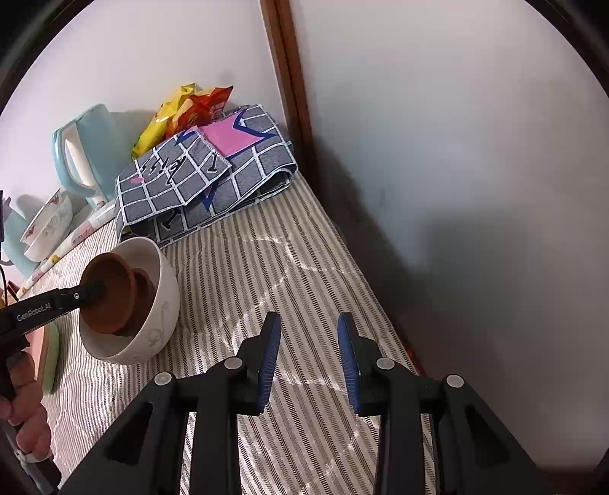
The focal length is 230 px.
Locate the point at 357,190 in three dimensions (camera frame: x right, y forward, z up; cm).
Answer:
(9.2, 42.5, 12.9)

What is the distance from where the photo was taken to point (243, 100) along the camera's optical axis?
0.448 m

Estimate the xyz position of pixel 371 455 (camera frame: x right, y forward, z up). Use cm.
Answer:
(4.5, 11.9, -14.1)

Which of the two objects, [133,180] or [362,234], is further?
[362,234]

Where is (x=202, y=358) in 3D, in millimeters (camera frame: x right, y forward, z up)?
(-91, 174, -85)

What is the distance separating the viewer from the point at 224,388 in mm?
62

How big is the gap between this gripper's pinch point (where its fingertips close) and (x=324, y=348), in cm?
5.5

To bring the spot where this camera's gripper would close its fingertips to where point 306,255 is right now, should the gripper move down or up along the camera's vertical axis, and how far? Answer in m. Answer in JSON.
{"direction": "up", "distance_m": 0.040}

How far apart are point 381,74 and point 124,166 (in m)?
0.458

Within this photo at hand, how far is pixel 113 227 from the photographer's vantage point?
304 millimetres

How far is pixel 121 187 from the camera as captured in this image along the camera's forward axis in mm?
250

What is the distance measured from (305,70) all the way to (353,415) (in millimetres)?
556

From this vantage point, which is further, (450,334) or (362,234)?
(362,234)

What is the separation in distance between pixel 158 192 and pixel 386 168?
31.9 centimetres

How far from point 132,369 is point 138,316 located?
7.2cm

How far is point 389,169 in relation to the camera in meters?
0.298

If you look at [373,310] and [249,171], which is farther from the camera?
[249,171]

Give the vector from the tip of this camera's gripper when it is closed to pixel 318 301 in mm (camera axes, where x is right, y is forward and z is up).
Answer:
(7, 66, 1)

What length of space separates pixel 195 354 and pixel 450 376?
0.628 feet

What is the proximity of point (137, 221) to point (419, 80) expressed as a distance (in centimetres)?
33.6

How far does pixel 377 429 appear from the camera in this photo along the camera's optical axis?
0.430 ft

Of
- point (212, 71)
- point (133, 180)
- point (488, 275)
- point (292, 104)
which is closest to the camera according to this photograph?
point (488, 275)

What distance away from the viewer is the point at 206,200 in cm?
26.9

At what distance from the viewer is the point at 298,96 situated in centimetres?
44.6

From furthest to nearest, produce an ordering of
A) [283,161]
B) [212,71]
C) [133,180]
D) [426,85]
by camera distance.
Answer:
[212,71], [133,180], [283,161], [426,85]

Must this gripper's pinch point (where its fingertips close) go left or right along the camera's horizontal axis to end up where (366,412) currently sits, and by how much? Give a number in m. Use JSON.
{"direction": "right", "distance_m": 0.018}

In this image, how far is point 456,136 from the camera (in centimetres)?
16.1
